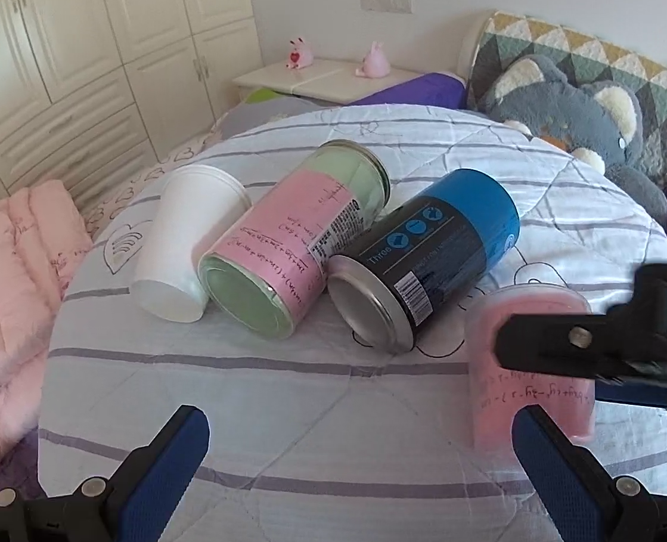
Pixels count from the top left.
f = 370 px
Is the spot at x=227, y=330 nearer to the camera than the spot at x=366, y=72, or the other way round?
the spot at x=227, y=330

Estimate the true distance between the spot at x=347, y=403 and the spot at x=366, y=72.
1381 mm

I need to know: is the spot at x=122, y=105 nearer the camera than the spot at x=68, y=231 is?
nope

What margin of depth does the spot at x=273, y=334 have over the spot at x=347, y=403?
30 mm

please estimate depth for the spot at x=506, y=239
205 mm

